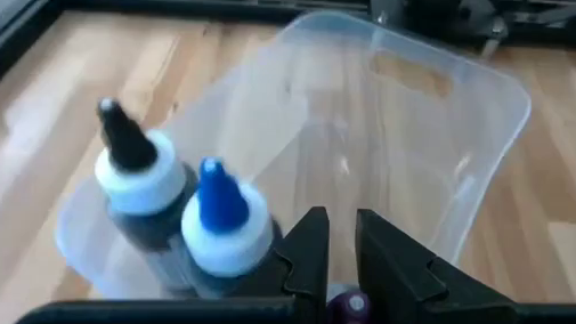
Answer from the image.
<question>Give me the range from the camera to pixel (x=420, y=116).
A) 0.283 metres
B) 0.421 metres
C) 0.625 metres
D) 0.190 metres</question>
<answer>A)</answer>
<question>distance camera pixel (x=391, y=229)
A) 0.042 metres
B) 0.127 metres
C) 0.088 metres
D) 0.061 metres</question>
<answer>C)</answer>
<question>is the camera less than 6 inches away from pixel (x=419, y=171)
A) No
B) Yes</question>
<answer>A)</answer>
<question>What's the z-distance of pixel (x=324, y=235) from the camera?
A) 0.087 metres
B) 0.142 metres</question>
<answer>A)</answer>
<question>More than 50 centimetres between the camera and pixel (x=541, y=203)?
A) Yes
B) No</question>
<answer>B)</answer>
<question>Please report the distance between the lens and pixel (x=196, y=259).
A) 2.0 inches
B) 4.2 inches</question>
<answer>B)</answer>
